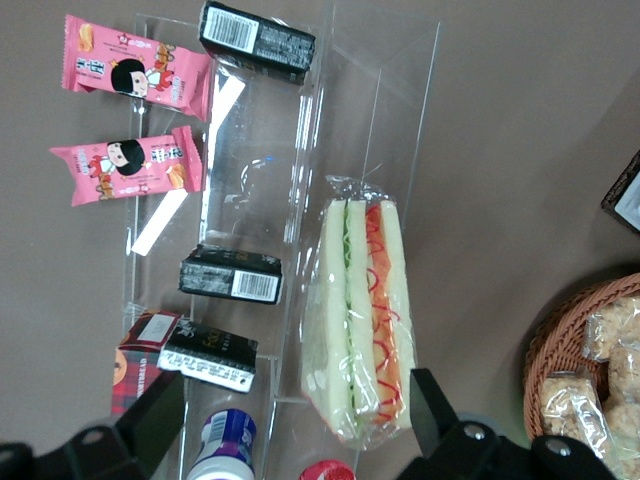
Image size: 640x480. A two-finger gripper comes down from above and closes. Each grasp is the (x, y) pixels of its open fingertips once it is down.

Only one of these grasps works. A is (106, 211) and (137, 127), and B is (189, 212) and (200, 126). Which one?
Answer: A

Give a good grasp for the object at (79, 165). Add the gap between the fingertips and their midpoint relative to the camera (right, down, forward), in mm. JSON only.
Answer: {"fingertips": [[128, 129], [148, 204]], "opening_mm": 70, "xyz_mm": [-175, -68, 360]}

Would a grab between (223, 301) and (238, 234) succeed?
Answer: Yes

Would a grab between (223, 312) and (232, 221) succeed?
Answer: Yes

